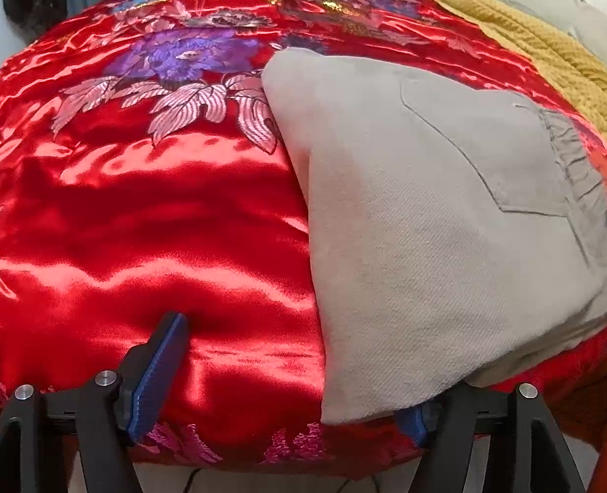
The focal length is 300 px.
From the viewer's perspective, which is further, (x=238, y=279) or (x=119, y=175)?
(x=119, y=175)

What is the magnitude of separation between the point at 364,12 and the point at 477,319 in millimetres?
647

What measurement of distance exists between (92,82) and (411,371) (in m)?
0.346

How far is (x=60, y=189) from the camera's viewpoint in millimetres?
138

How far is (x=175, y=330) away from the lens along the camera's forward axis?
9.4 cm

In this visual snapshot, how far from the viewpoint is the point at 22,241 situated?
0.363 ft

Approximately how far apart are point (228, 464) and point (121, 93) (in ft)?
0.920

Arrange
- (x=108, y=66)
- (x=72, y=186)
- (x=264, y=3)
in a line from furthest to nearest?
1. (x=264, y=3)
2. (x=108, y=66)
3. (x=72, y=186)

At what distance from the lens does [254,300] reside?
11.8cm

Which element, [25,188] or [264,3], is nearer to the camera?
[25,188]

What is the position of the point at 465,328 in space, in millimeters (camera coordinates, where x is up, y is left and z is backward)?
(-22, -44, -72)

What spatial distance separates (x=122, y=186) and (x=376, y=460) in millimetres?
190

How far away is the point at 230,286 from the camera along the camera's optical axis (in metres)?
0.120

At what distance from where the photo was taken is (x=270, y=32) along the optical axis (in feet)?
1.030

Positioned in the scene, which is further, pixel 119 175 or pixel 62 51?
pixel 62 51

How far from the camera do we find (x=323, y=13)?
41.0 centimetres

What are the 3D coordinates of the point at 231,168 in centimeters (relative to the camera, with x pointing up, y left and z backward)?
(4.3, 3.9, -16.1)

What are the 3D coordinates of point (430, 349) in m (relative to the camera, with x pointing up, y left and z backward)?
(-0.027, -0.034, -0.073)

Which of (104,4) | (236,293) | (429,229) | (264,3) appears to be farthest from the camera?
(104,4)

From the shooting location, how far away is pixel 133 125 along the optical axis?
180mm

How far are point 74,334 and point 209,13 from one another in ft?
1.554

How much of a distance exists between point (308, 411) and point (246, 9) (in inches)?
20.55

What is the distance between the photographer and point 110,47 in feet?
0.888
